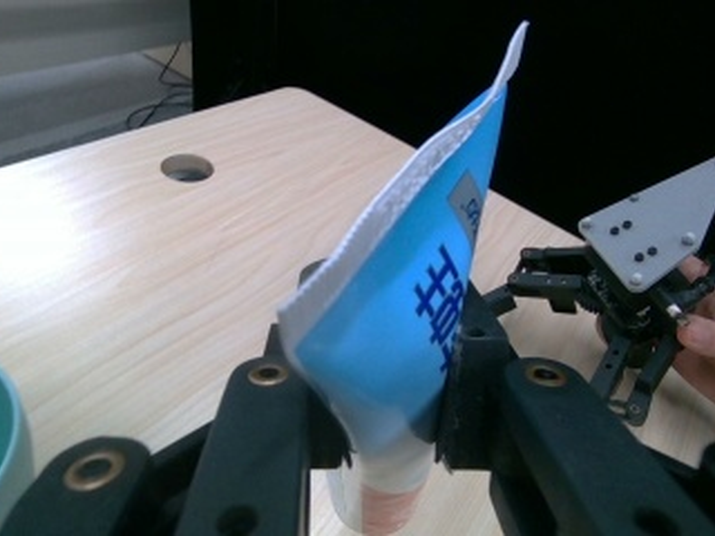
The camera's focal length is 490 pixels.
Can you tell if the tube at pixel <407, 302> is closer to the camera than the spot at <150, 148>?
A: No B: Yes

B

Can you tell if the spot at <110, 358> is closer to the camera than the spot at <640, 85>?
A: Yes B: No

A

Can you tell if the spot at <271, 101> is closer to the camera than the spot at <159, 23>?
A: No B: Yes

B

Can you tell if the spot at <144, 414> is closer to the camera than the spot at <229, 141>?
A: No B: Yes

B

